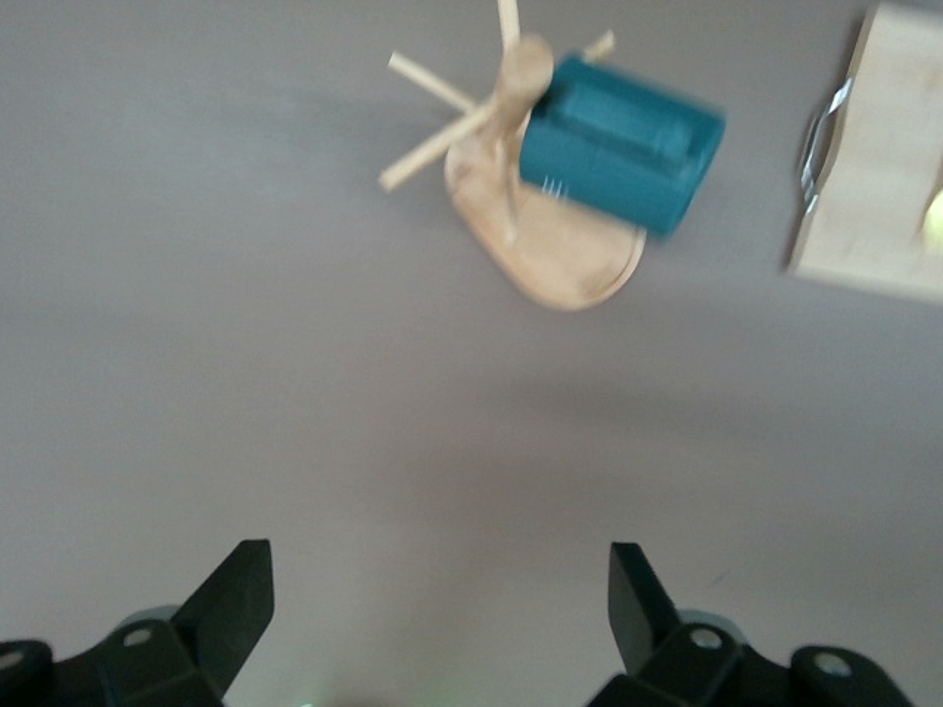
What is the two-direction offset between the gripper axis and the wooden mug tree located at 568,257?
Right by 9.9 centimetres / up by 12.8 centimetres
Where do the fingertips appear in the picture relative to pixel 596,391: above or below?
Below
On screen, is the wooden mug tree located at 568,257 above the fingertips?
Yes
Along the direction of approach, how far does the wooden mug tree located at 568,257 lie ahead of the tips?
40.7 centimetres
